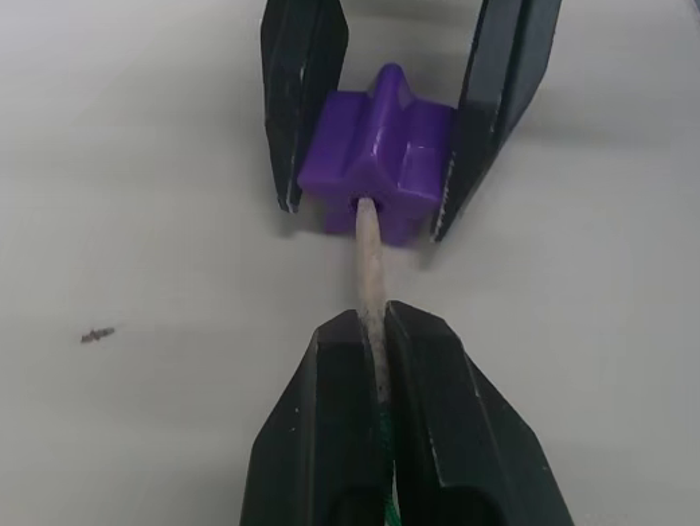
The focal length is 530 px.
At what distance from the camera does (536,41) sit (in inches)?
4.27

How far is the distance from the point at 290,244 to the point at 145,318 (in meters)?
0.038

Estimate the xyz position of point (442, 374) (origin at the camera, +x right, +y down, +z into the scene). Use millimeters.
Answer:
(12, 15, 70)

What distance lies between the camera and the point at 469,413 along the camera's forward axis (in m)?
0.065

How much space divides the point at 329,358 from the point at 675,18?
17.5 cm

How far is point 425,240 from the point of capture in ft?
0.429

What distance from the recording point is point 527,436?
0.216 ft

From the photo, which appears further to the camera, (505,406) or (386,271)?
(386,271)

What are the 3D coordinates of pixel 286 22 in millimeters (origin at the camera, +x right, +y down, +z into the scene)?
(-14, -53, 118)

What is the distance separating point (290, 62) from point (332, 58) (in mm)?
17

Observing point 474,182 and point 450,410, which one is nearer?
point 450,410

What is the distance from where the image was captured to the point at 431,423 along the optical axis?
63mm

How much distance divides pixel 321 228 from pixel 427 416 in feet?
0.243

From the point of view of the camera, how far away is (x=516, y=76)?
0.108m

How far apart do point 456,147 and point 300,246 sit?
43mm

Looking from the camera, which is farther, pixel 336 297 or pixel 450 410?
pixel 336 297

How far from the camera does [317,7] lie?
119 millimetres

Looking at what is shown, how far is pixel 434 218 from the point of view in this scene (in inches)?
4.55

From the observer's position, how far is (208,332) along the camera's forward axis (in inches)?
4.44

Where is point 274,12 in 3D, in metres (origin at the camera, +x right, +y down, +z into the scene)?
(-0.017, -0.057, 0.120)

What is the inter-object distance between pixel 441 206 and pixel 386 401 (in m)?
0.047
